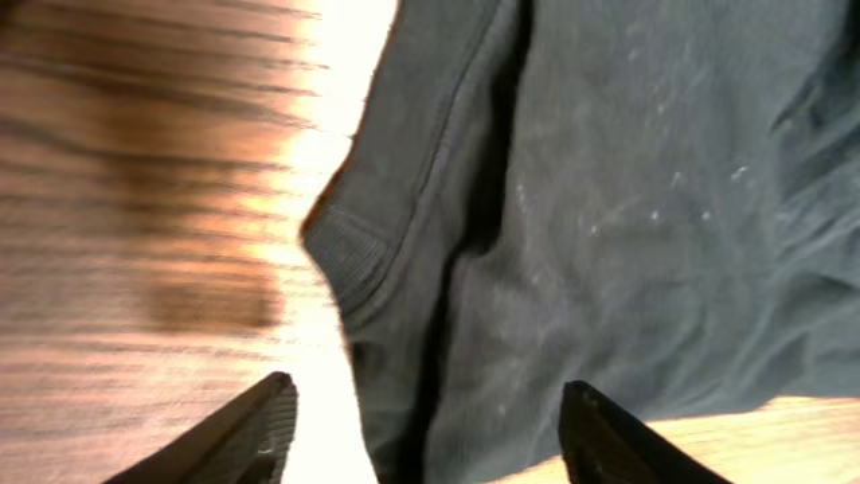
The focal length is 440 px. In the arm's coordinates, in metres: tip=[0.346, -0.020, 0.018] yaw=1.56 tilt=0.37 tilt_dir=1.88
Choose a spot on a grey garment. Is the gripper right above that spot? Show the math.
Grey garment: pixel (586, 223)
Where the gripper would land: (390, 328)
Gap right in the picture ≈ 0.069 m
Gap up in the picture ≈ 0.023 m
Picture right, in the arm's axes = (cos(yaw), sin(yaw)) = (cos(1.56), sin(1.56)) = (0.011, 1.000)
Picture up, in the arm's axes = (-sin(yaw), cos(yaw)) = (-1.000, 0.011)
Move = gap right · picture right + gap up · picture up = 0.069 · (0.011, 1.000) + 0.023 · (-1.000, 0.011) = (-0.022, 0.069) m
Goal = tip + move = (0.346, -0.020) + (-0.022, 0.069) = (0.324, 0.049) m
Distance to move = √((-0.022)² + 0.069²) = 0.072 m
Lined up (within 0.02 m)? 0.072 ≥ 0.02, so no
